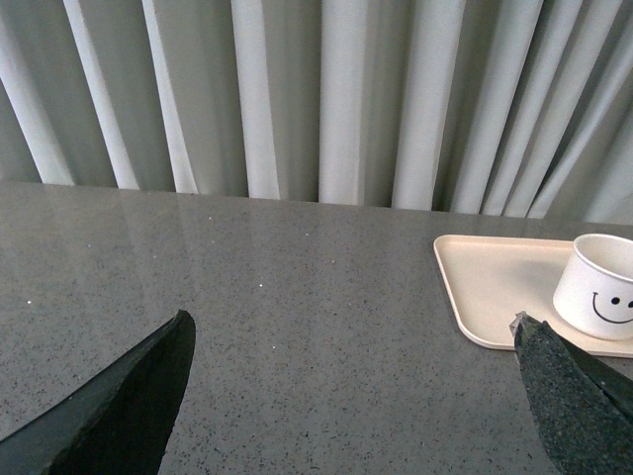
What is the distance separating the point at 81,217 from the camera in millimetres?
651

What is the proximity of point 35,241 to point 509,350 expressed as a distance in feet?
2.15

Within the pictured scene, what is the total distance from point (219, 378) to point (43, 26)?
622 millimetres

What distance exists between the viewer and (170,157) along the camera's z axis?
0.69 metres

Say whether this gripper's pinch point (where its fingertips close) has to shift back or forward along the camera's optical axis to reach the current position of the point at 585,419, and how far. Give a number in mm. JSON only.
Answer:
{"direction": "back", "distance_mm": 26}

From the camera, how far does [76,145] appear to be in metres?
0.73

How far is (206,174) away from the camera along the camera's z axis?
2.316ft

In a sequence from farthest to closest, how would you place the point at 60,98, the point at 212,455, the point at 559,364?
1. the point at 60,98
2. the point at 212,455
3. the point at 559,364

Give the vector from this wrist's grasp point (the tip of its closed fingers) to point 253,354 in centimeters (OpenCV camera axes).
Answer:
(-7.2, 9.1, 29.8)

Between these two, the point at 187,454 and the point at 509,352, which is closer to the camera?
the point at 187,454

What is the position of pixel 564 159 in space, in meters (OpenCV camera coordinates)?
(0.392, -0.132, 0.617)

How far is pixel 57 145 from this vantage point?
2.317 feet

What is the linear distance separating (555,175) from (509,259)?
0.616 feet

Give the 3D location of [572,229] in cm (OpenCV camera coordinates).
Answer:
(41.9, -2.4, 63.9)

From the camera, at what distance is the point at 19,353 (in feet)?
1.30

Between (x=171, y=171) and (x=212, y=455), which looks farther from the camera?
(x=171, y=171)

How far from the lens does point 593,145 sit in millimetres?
609

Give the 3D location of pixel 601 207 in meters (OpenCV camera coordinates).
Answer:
(0.486, -0.061, 0.664)

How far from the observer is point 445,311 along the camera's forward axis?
0.46 m

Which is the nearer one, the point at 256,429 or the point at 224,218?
the point at 256,429

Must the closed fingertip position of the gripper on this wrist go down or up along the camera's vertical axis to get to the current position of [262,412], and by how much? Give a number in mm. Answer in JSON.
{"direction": "down", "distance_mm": 126}

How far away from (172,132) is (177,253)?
8.61 inches

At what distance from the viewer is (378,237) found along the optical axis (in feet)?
2.00

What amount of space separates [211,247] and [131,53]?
0.34m

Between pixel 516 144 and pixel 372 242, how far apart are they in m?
0.27

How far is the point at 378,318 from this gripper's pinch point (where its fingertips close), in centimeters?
36.0

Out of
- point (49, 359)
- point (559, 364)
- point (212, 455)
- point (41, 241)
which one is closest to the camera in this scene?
point (559, 364)
